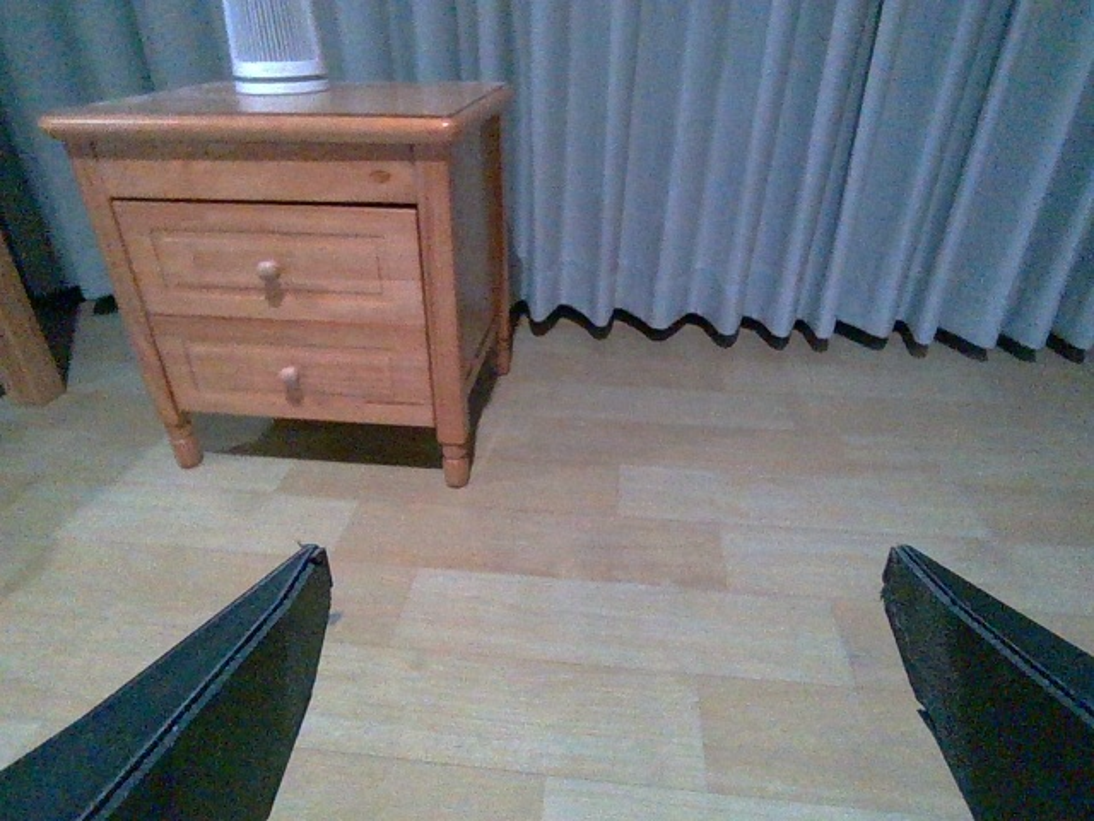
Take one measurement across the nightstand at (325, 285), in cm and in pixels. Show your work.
Physical size ≈ 52.4 cm
Endpoints: (115, 285), (506, 285)
Size in the image = 506 - 115 = 391 px
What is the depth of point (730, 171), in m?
1.085
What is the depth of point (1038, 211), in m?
1.040
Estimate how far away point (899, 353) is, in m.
1.355
